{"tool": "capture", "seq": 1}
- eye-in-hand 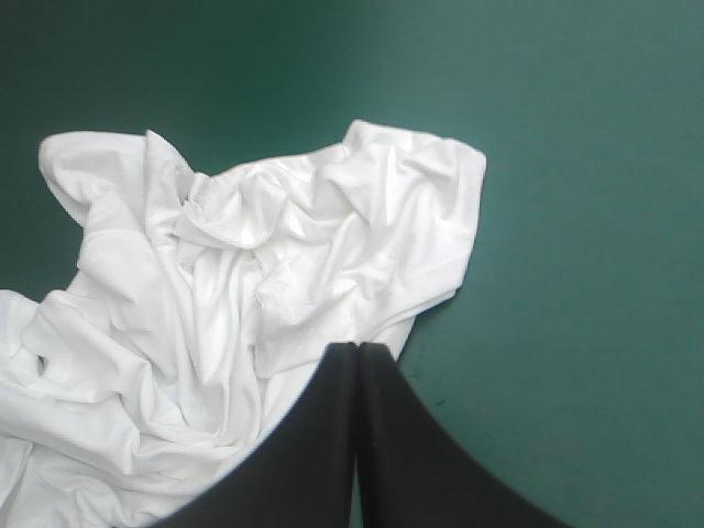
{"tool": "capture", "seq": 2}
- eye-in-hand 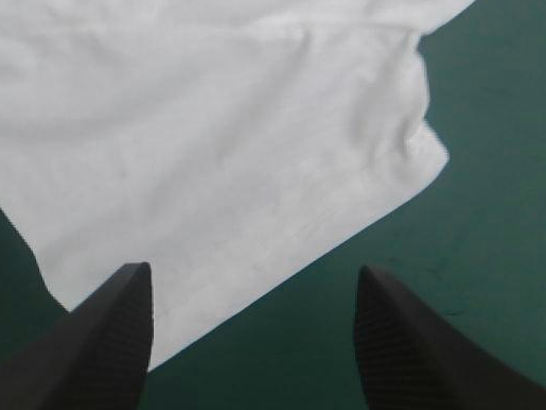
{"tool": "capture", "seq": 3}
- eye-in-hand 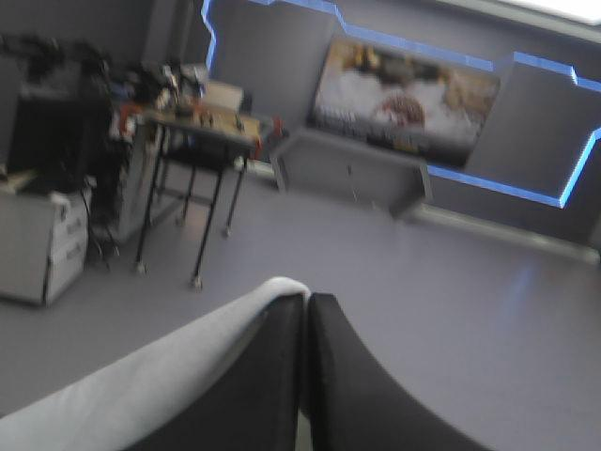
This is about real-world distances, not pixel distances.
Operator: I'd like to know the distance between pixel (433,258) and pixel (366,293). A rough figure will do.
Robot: approx 1.34 m
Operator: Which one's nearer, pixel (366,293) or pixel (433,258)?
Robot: Pixel (366,293) is closest.
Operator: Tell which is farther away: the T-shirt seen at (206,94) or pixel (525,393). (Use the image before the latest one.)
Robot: the T-shirt seen at (206,94)
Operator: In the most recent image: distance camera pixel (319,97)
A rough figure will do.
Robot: 5.49 m.
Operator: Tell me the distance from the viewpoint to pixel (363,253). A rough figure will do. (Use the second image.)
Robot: Somewhere near 0.25 m.
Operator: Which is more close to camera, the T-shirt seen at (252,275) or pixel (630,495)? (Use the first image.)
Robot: Going with pixel (630,495).
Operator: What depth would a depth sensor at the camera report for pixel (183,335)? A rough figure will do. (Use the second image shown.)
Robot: It's 0.26 m away.
